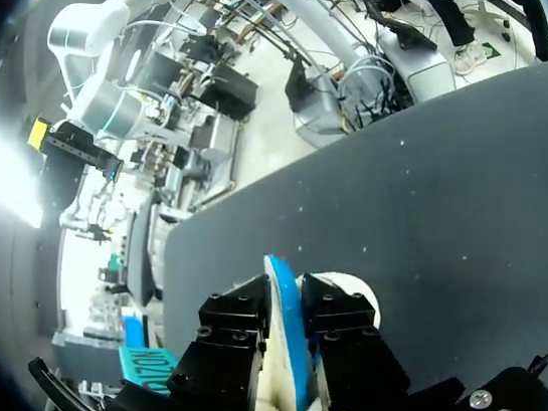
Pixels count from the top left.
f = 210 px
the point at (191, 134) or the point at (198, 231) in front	The point at (198, 231).
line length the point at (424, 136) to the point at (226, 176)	1837 mm.
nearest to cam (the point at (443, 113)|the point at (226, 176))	The point at (443, 113).
